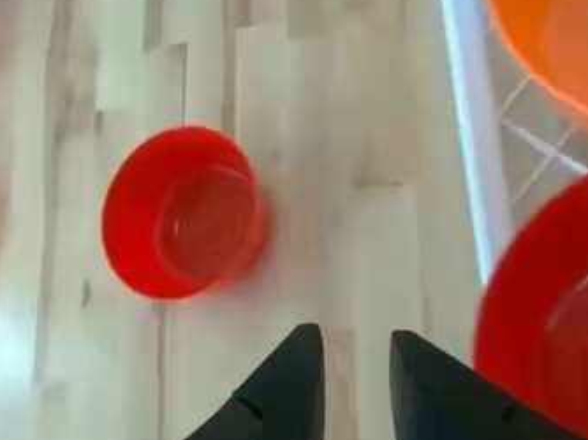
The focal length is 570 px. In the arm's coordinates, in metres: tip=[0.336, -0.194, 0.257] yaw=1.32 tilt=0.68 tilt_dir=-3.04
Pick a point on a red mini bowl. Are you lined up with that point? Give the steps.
Red mini bowl: pixel (185, 213)
Where the gripper would land if lowered straight down: (443, 398)
Offset right in the image ≈ -0.178 m
Offset up in the image ≈ 0.135 m
Image right, in the arm's axes = (cos(yaw), sin(yaw)) = (cos(1.32), sin(1.32)) = (0.248, 0.969)
Image up, in the arm's axes = (-sin(yaw), cos(yaw)) = (-0.969, 0.248)
Move = offset right * image right + offset up * image up = -0.178 * (0.248, 0.969) + 0.135 * (-0.969, 0.248) = (-0.175, -0.139) m
Goal = tip + move = (0.336, -0.194) + (-0.175, -0.139) = (0.161, -0.333) m
Length of the move = sqrt((-0.175)^2 + (-0.139)^2) = 0.223 m
Lined up (within 0.02 m)? 0.223 >= 0.02, so no
